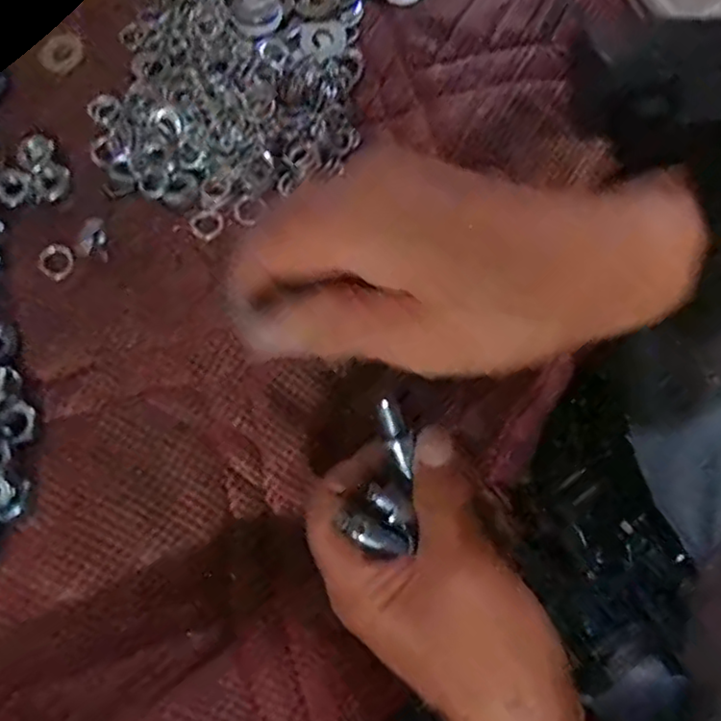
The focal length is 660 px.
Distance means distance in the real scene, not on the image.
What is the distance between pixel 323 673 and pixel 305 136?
216 millimetres

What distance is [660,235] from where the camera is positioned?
0.627 feet

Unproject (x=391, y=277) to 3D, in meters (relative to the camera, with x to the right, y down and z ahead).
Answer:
(0.009, -0.024, 0.192)

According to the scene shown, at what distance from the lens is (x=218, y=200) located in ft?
0.945

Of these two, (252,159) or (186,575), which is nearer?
(186,575)

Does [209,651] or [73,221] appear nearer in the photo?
[209,651]

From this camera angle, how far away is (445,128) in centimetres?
30.1

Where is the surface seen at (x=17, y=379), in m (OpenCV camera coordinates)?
(-0.137, 0.007, 0.264)

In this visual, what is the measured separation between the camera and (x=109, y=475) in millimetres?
257

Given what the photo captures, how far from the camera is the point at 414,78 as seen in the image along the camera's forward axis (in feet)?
1.015

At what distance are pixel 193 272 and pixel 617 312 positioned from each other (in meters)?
0.171

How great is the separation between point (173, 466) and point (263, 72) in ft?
0.572

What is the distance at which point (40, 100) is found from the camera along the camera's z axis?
312 mm

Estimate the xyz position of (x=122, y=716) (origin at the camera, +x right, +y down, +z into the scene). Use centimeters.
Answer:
(-7.7, 11.5, 21.4)

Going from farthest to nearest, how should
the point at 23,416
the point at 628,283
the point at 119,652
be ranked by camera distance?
the point at 23,416 → the point at 119,652 → the point at 628,283

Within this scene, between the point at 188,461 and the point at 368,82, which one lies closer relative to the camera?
the point at 188,461

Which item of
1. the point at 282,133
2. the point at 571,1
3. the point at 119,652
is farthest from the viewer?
the point at 571,1

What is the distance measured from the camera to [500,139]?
0.955 feet

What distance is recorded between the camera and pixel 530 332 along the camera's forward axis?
19.5cm

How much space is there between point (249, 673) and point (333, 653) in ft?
0.099

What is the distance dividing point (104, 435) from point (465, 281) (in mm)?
159

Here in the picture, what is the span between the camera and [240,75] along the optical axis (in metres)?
0.293

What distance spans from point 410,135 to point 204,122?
0.301ft
